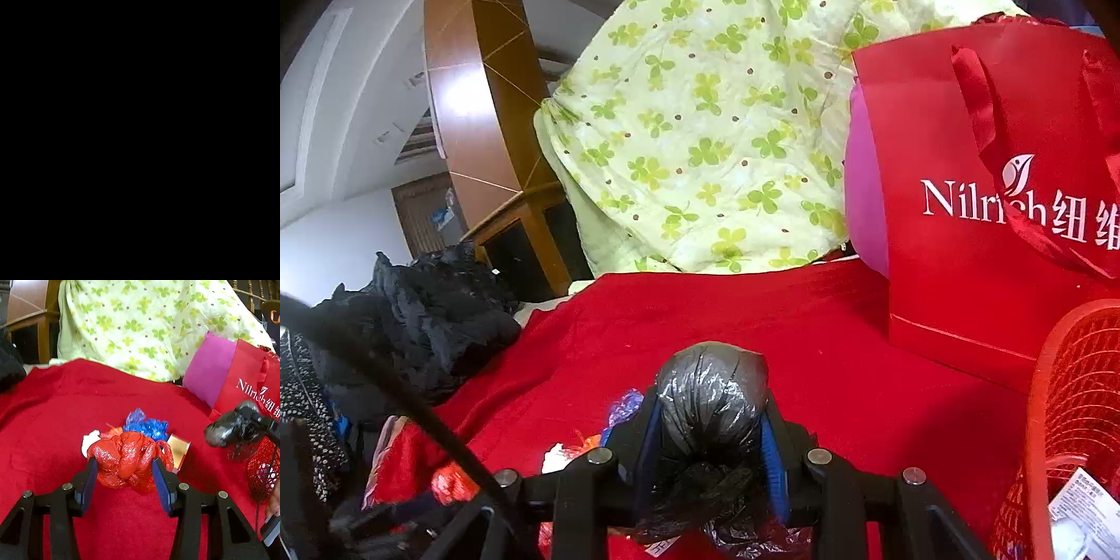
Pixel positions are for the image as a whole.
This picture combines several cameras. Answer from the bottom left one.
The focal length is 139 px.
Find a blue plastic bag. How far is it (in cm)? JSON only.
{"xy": [146, 425], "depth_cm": 30.7}
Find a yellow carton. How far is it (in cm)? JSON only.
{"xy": [178, 450], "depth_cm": 24.9}
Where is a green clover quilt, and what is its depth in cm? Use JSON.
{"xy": [146, 320], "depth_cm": 75.6}
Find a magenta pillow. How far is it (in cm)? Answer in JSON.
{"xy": [210, 370], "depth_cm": 49.9}
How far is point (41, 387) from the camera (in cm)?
49.4
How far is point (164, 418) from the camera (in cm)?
43.1
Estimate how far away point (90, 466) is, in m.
0.100
